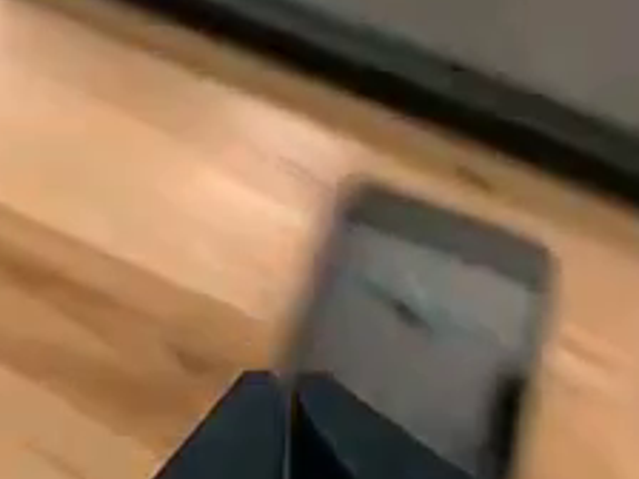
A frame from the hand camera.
Tell me the distance from the viewpoint to the black phone at column 432, row 335. Measure in inches. Number only.
Answer:
11.4
Is the point at column 192, row 106 at less than 8 inches from the camera?
Answer:
no
For this photo, is the point at column 617, row 477 or the point at column 620, row 255 closer to the camera?
Answer:
point at column 617, row 477
Guess how far the point at column 189, row 143 is from the lens. Measure in inches. Number only.
Answer:
12.4
